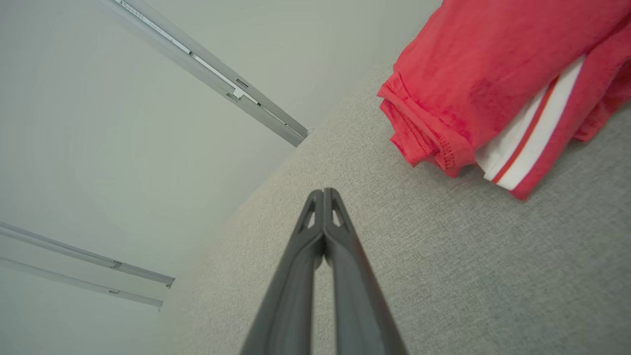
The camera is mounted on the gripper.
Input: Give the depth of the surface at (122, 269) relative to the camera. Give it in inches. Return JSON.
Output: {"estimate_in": 43.6}
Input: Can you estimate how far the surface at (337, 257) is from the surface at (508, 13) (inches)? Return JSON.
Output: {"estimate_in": 7.3}
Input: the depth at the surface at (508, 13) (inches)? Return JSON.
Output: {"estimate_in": 5.7}
